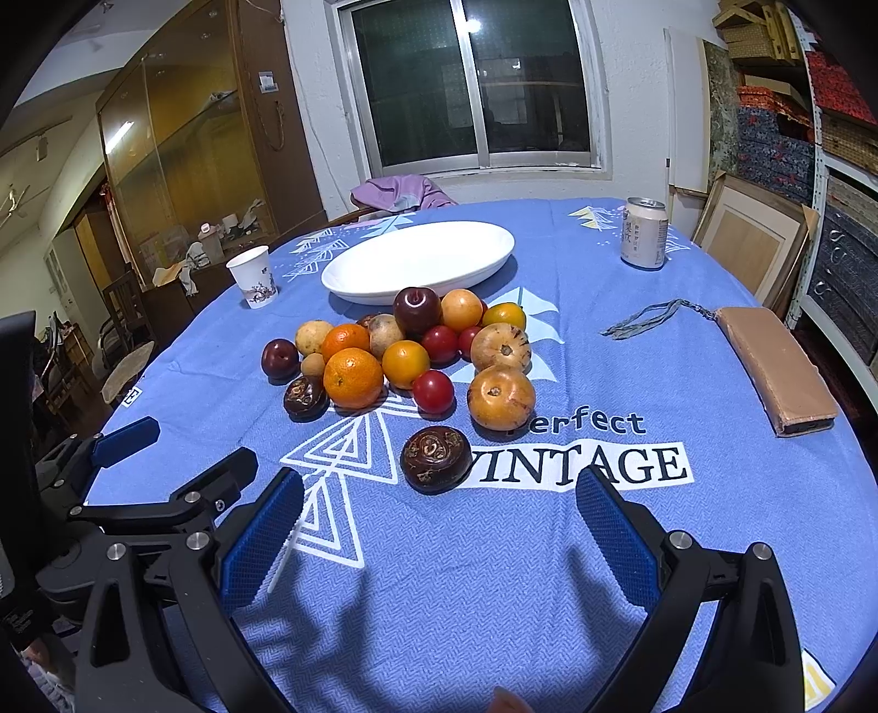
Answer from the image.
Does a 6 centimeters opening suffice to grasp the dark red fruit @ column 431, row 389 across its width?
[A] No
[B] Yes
[B]

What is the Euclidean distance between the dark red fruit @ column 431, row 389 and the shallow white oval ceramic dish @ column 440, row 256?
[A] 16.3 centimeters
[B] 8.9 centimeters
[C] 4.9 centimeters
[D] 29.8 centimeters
[D]

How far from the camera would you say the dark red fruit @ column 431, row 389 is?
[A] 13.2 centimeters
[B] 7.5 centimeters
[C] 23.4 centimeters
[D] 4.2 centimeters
[C]

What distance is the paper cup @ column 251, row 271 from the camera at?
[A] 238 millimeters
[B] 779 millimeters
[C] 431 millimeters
[C]

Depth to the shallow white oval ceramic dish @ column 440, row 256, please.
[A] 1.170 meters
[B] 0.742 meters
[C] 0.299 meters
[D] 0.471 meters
[D]

